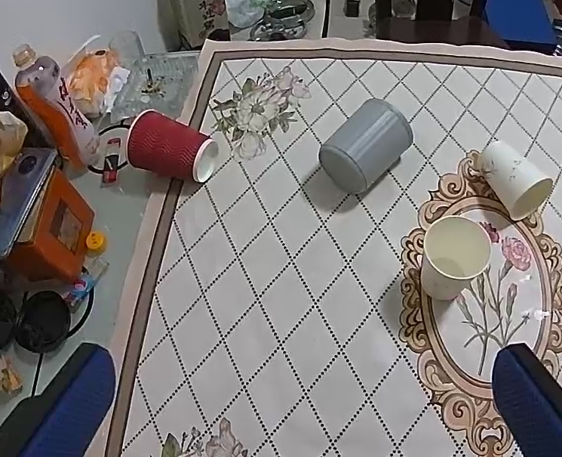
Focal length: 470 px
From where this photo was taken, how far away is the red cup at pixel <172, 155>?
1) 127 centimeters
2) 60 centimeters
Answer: 2
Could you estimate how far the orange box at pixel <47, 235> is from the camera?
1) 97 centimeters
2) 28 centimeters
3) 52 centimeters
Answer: 3
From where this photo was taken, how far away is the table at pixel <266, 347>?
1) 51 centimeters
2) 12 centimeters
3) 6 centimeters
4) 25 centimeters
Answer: 1
